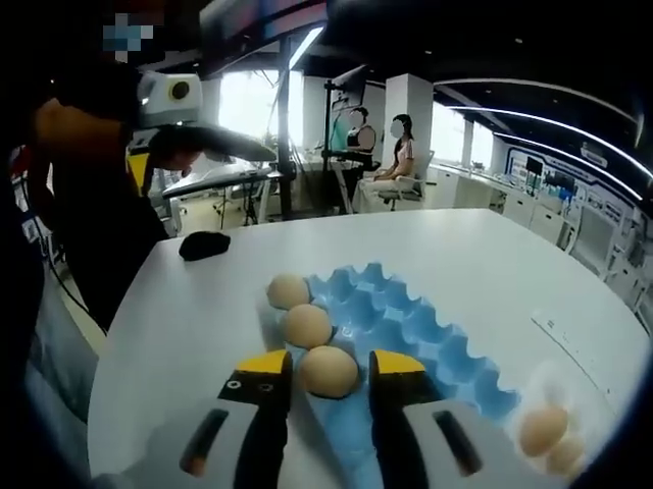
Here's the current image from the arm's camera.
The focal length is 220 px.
line length the egg at (328, 371) to the point at (253, 194): 191.8 cm
the point at (161, 183) z-depth: 113.9 cm
the tray at (408, 326) camera distance: 17.6 cm
viewer distance to the egg at (328, 371): 11.6 cm
lens-to-point at (481, 141) distance: 468.0 cm
depth at the point at (415, 307): 19.8 cm
